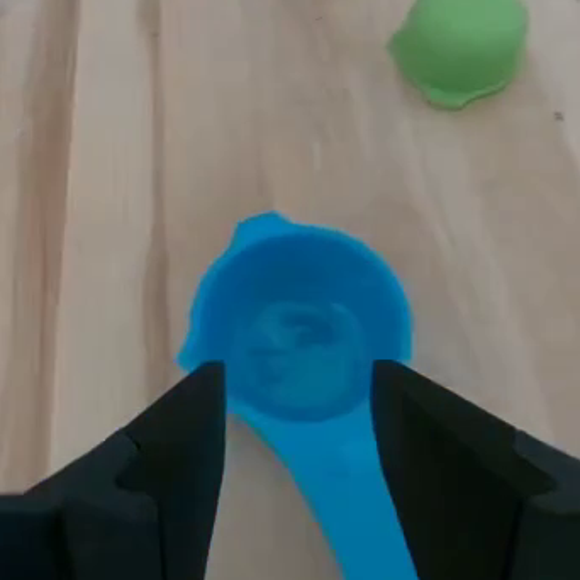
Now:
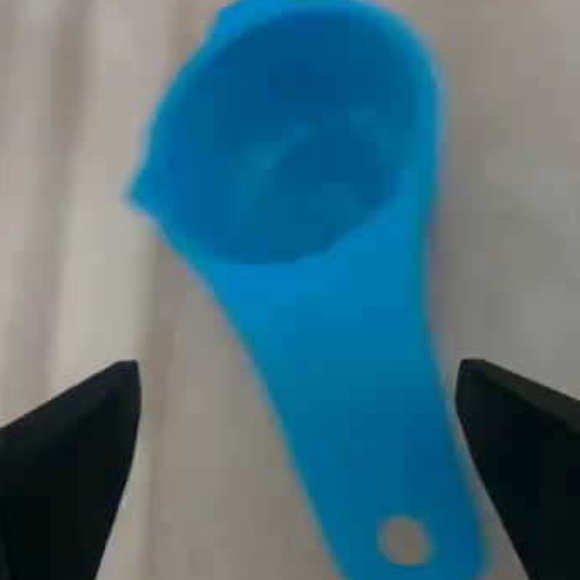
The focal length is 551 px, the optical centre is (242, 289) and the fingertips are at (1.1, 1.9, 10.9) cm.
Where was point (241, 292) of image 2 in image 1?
[289, 440]
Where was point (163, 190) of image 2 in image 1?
[205, 349]
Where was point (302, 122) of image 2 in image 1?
[292, 300]
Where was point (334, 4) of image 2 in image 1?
[329, 234]
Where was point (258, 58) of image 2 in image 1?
[270, 259]
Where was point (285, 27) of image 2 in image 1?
[293, 244]
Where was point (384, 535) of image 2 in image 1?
out of view
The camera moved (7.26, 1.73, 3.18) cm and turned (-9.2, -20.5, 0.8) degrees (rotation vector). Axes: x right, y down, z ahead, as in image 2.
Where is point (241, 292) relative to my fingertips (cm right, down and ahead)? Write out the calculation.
Same point in image 1: (289, 440)
Lens distortion: small
Without the rotation = (289, 440) rotated by (9.2, 20.5, -0.8) degrees = (500, 355)
Disparity in x = 500 - 241 = 259 px
Pixels from centre = 500 - 242 = 258 px
Depth = (focal length * move right - pixels from centre * move ahead) / disparity = (551 * 7.26 - 258 * 3.18) / 259 = (4000.26 - 820.44) / 259 = 3179.82 / 259 = 12.3 cm
Right of the camera = (x - centre x) * depth / focal length = (241 - 242) * 12.3 / 551 = 0.0 cm
Down from the camera = (y - centre y) * depth / focal length = (292 - 289) * 12.3 / 551 = 0.1 cm
From the fingertips = (right, down, depth) - fingertips = (0.0, 0.1, 12.3) - (1.1, 1.9, 10.9) = (-1.1, -1.8, 1.4) cm
Between the fingers? no
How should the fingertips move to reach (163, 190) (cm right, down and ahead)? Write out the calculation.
Same point in image 1: (205, 349)
Lens distortion: small
Without the rotation = (205, 349) rotated by (9.2, 20.5, -0.8) degrees = (407, 259)
Disparity in x = 407 - 163 = 244 px
Pixels from centre = 407 - 242 = 165 px
Depth = (focal length * move right - pixels from centre * move ahead) / disparity = (551 * 7.26 - 165 * 3.18) / 244 = (4000.26 - 524.7) / 244 = 3475.56 / 244 = 14.2 cm
Right of the camera = (x - centre x) * depth / focal length = (163 - 242) * 14.2 / 551 = -2.0 cm
Down from the camera = (y - centre y) * depth / focal length = (190 - 289) * 14.2 / 551 = -2.6 cm
From the fingertips = (right, down, depth) - fingertips = (-2.0, -2.6, 14.2) - (1.1, 1.9, 10.9) = (-3.1, -4.5, 3.3) cm
Between the fingers? no
